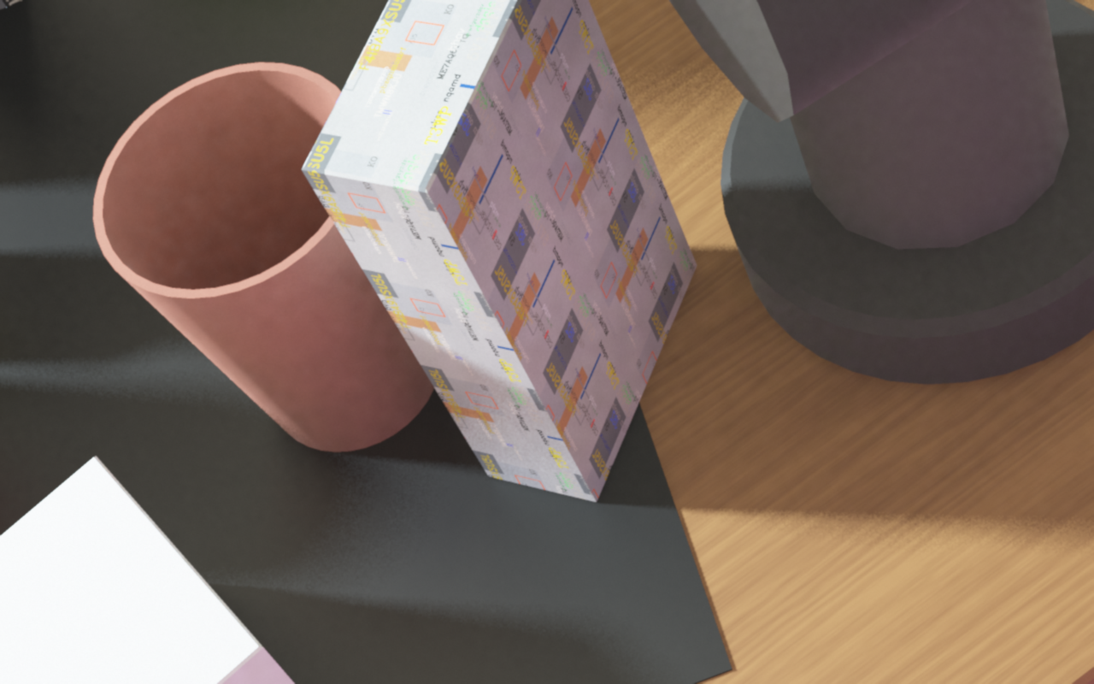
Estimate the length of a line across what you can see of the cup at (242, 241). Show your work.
Physical size ≈ 12.8 cm
Opposite edges: (192, 80), (307, 445)
Size in pixels = √((307 − 192)² + (445 − 80)²) = 383 px
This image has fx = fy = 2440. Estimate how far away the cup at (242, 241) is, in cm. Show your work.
Distance = focal length × physical size ÷ size in pixels = 2440 × 12.8 ÷ 383 = 81.5 cm
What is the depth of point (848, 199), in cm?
73.4
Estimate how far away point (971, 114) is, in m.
0.689
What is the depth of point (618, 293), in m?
0.748
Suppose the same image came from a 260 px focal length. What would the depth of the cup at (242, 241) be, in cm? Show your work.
Distance = focal length × physical size ÷ size in pixels = 260 × 12.8 ÷ 383 = 8.7 cm
